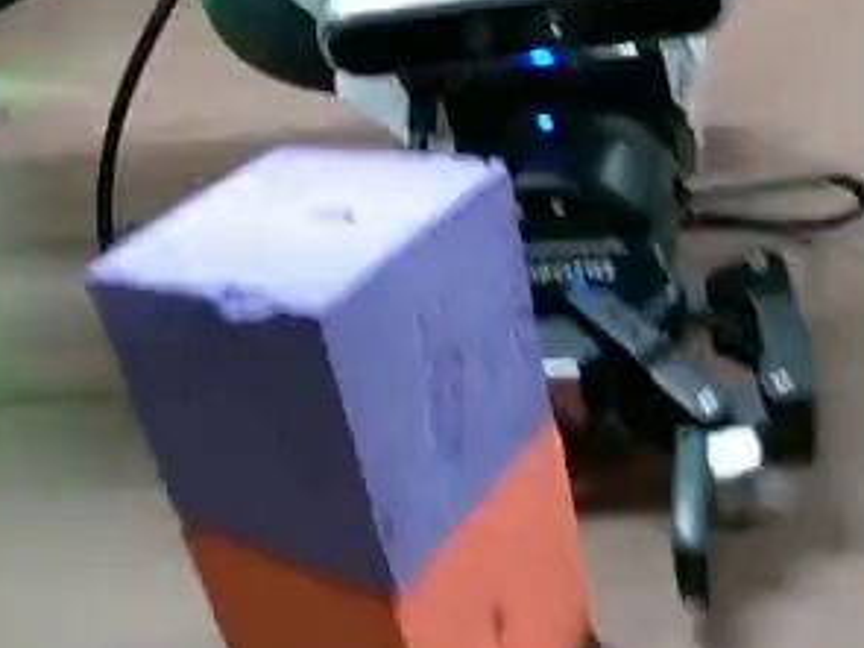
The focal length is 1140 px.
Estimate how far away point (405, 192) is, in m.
0.21
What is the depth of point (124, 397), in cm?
42.0
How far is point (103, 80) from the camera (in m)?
0.87
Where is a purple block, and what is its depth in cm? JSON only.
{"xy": [323, 326], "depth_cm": 17.9}
